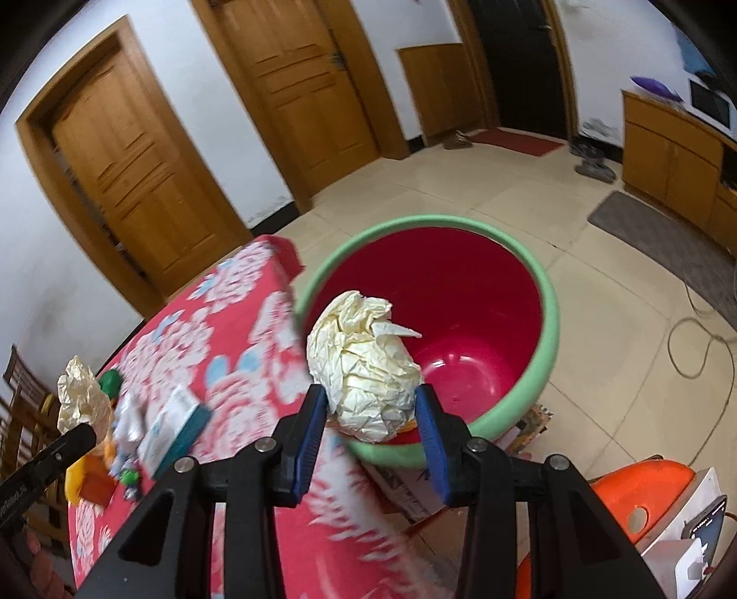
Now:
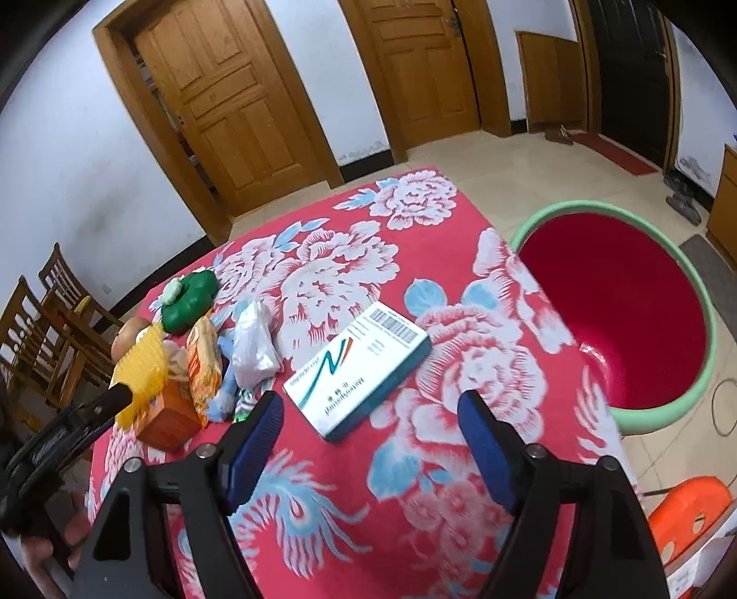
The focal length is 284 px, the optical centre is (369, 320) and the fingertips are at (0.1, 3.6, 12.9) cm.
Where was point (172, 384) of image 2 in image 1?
[94, 459]
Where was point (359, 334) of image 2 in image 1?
[168, 409]
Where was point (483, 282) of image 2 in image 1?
[254, 348]
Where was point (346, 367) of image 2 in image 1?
[161, 433]
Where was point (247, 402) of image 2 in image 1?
[127, 463]
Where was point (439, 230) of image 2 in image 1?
[241, 305]
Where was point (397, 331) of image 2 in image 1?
[183, 404]
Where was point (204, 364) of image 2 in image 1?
[105, 442]
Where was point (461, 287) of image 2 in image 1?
[238, 356]
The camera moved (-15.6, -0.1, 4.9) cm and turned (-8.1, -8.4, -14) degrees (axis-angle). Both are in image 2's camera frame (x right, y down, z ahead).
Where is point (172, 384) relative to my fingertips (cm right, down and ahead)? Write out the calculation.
In image 1: (94, 459)
Lens distortion: too large to triangulate
Depth ~ 19.5 cm
Right of the camera ~ -16.9 cm
Down from the camera ~ 5.5 cm
Offset = (right, down, depth) - fingertips = (-16.9, 5.5, 19.5) - (0.1, 3.6, 12.9) = (-17.0, 1.9, 6.6) cm
Would closing now pinch that exact spot? no
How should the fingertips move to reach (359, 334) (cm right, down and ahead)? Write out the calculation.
In image 1: (168, 409)
Lens distortion: too large to triangulate
Depth ~ 18.6 cm
Right of the camera = (x - centre x) * depth / focal length = (359 - 369) * 18.6 / 284 = -0.7 cm
Down from the camera = (y - centre y) * depth / focal length = (334 - 320) * 18.6 / 284 = 0.9 cm
Offset = (right, down, depth) - fingertips = (-0.7, 0.9, 18.6) - (0.1, 3.6, 12.9) = (-0.8, -2.7, 5.7) cm
Would closing now pinch that exact spot? no
